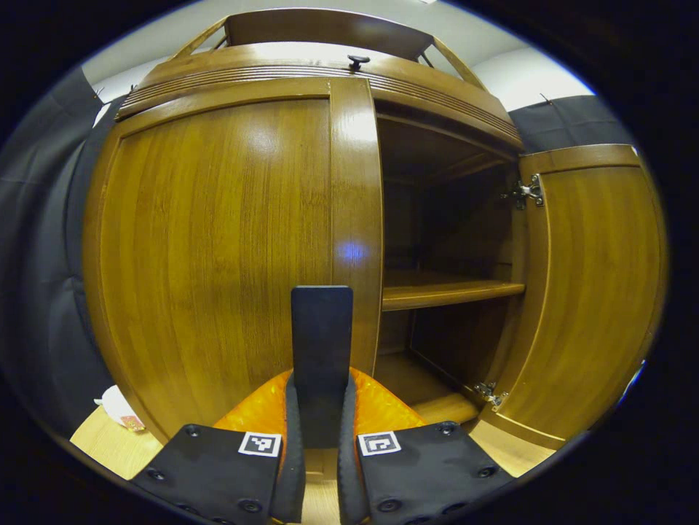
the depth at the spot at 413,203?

59.3cm

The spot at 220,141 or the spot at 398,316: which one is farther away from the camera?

The spot at 398,316

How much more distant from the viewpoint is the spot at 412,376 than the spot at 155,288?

35.7cm

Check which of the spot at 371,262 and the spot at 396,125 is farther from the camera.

The spot at 396,125

